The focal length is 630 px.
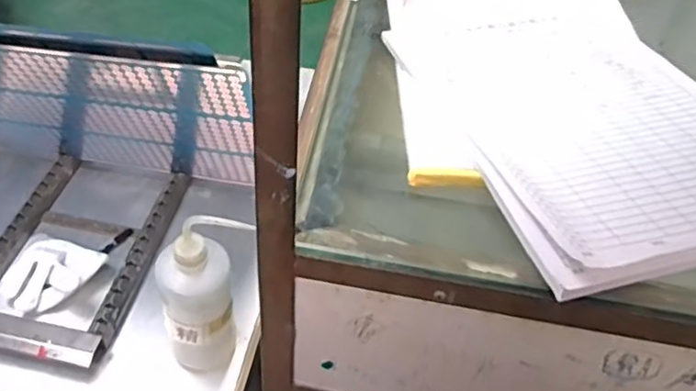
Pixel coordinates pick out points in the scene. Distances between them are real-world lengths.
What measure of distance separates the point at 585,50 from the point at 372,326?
12.39 inches

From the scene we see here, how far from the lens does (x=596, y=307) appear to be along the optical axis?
40.6cm

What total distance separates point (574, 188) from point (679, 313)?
0.094m

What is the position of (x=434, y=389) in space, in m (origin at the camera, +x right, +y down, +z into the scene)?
(0.065, 0.150, 0.518)

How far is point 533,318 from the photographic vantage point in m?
0.416

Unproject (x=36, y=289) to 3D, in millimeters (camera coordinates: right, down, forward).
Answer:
(-357, 108, 692)

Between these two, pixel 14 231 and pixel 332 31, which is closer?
pixel 332 31

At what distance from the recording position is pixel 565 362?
46.1 centimetres

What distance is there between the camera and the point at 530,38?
58.8 centimetres

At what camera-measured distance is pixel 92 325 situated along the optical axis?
675 mm

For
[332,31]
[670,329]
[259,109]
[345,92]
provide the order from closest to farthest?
1. [259,109]
2. [670,329]
3. [345,92]
4. [332,31]

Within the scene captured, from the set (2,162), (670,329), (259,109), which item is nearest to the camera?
(259,109)

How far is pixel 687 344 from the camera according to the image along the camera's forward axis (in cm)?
42.3

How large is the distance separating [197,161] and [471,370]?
49.3cm

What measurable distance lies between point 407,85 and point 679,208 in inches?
8.44

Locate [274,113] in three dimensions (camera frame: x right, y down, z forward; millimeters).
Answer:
(-41, -45, 337)

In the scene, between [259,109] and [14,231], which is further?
[14,231]

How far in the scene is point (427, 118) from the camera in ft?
1.686

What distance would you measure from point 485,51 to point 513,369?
0.884ft

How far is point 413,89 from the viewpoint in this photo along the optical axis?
21.00 inches

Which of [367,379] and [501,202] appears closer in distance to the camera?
[501,202]

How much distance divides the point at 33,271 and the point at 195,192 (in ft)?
0.748

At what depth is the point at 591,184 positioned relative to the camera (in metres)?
0.450
